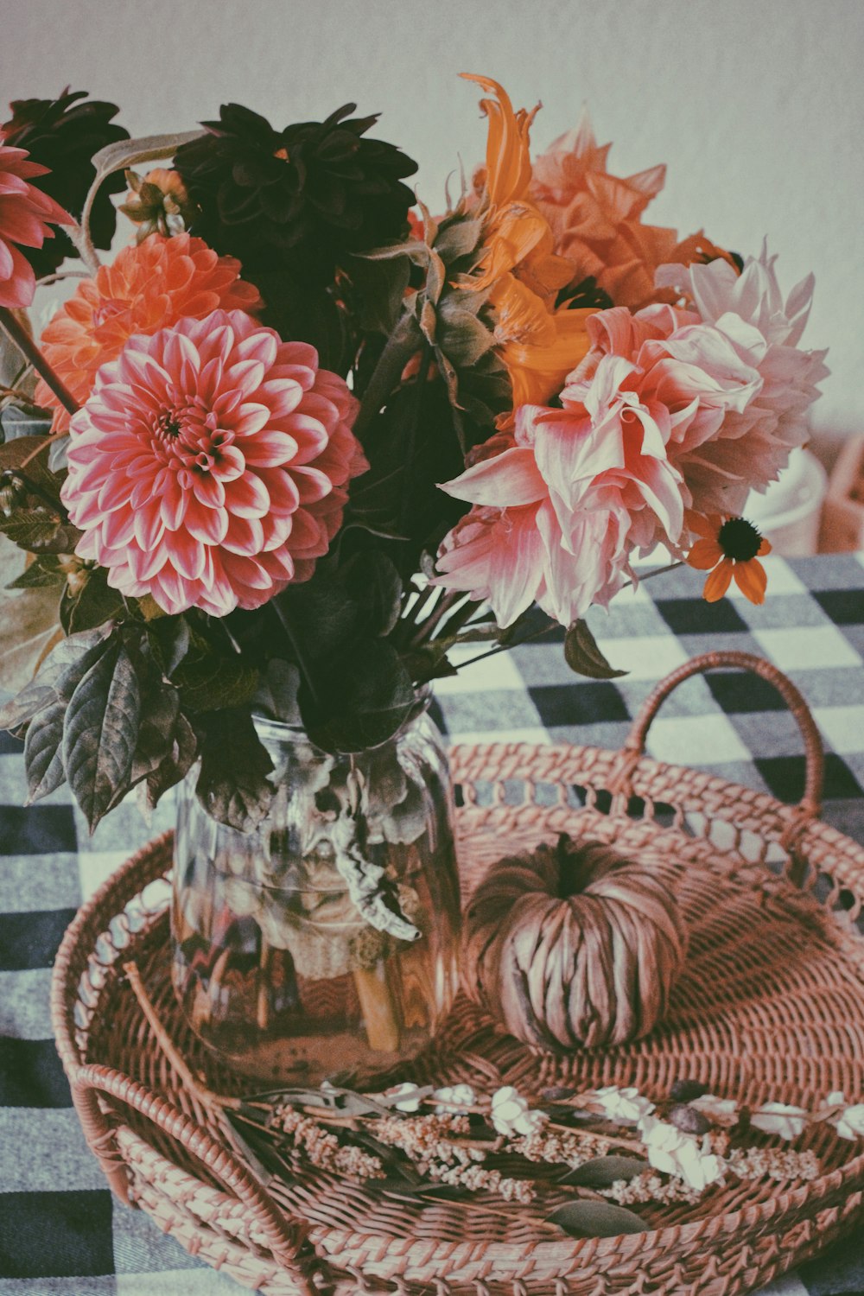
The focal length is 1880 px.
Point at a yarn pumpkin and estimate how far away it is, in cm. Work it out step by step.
Location: (574, 946)
Opposite edges: (465, 951), (685, 941)
Size in the image = √((685 − 465)² + (951 − 941)²) = 220 px
Physical size ≈ 11.1 cm
Distance from the camera = focal length × physical size ÷ size in the image = 1880 × 11.1 ÷ 220 = 94.9 cm
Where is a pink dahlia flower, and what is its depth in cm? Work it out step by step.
Location: (210, 463)
Opposite edges: (114, 587), (306, 344)
Size in the image = √((306 − 114)² + (587 − 344)²) = 310 px
Physical size ≈ 11.0 cm
Distance from the camera = focal length × physical size ÷ size in the image = 1880 × 11.0 ÷ 310 = 66.7 cm
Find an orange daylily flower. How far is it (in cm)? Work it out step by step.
Location: (522, 266)
Opposite edges: (493, 82), (543, 403)
Size in the image = √((543 − 493)² + (403 − 82)²) = 325 px
Physical size ≈ 12.2 cm
Distance from the camera = focal length × physical size ÷ size in the image = 1880 × 12.2 ÷ 325 = 70.6 cm
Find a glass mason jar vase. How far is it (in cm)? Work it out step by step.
Location: (324, 911)
Opposite edges: (266, 1078), (425, 697)
Size in the image = √((425 − 266)² + (1078 − 697)²) = 413 px
Physical size ≈ 19.5 cm
Distance from the camera = focal length × physical size ÷ size in the image = 1880 × 19.5 ÷ 413 = 88.8 cm
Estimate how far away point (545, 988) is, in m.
0.931
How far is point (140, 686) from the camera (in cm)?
73.4
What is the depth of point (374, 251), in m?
0.727
